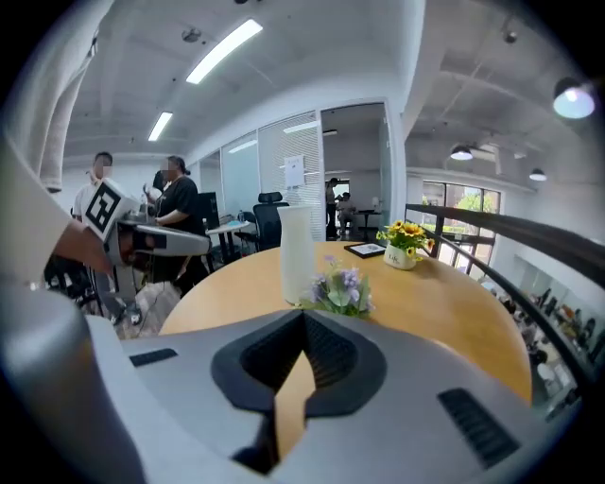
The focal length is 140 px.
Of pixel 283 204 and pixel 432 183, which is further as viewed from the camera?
pixel 432 183

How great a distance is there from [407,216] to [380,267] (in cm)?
392.7

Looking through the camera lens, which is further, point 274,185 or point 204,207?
point 274,185

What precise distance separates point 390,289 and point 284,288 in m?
0.292

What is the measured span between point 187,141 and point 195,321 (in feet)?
16.547

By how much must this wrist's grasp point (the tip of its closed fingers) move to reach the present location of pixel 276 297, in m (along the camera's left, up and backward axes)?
(0.066, -0.094, -0.252)

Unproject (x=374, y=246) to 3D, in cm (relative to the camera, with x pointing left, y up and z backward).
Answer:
(-37.1, -2.4, -70.3)

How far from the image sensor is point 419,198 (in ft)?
10.860

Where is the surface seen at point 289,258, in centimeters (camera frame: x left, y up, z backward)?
(3.2, -3.7, -31.1)

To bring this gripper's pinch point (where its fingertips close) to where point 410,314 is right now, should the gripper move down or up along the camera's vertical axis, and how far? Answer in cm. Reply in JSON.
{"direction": "down", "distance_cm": 10.8}

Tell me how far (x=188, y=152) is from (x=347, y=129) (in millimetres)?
4417

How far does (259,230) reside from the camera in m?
1.792

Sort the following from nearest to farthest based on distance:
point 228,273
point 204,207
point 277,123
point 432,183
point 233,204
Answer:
1. point 228,273
2. point 204,207
3. point 277,123
4. point 233,204
5. point 432,183

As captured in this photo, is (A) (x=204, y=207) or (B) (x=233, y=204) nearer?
(A) (x=204, y=207)

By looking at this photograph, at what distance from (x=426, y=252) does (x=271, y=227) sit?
172.4 centimetres

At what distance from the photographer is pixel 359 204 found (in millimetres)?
3969

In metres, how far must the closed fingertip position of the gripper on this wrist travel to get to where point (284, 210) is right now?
0.220

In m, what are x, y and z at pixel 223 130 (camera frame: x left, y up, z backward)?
(1.630, 2.248, -2.225)

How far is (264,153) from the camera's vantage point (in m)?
1.980

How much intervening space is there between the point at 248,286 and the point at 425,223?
15.010 feet

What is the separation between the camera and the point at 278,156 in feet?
6.219

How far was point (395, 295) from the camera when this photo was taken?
1.062 feet

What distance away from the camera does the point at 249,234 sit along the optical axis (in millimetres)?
2097

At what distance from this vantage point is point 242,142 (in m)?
2.100

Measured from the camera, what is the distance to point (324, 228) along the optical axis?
189.9cm

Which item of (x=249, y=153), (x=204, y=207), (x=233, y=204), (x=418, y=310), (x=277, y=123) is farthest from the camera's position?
(x=233, y=204)

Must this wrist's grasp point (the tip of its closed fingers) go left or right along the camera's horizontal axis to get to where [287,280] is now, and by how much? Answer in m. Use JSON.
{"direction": "left", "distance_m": 0.031}
